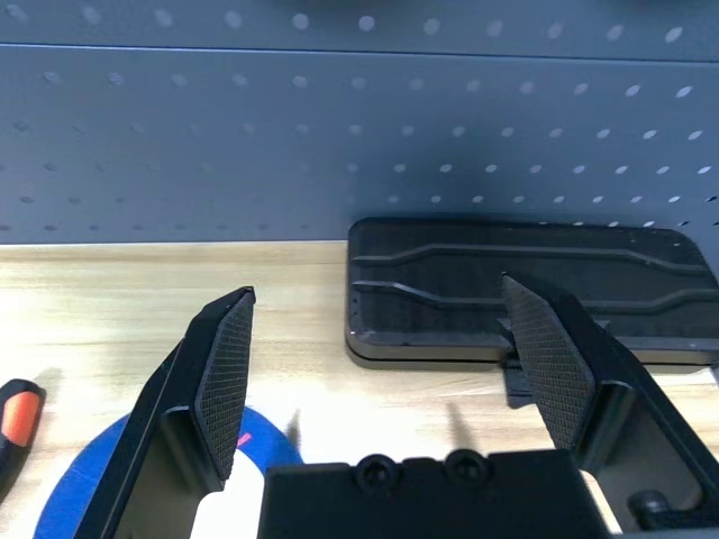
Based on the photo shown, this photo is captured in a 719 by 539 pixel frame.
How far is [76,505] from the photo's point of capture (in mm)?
213

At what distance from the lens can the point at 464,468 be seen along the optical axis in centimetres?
6.5

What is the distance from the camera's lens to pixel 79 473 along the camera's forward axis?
0.726 feet

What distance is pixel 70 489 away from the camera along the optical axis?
21.8 cm

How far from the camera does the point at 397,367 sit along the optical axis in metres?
0.279

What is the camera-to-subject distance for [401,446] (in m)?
0.252

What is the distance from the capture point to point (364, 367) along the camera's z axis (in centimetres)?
27.5

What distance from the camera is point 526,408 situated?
10.73 inches
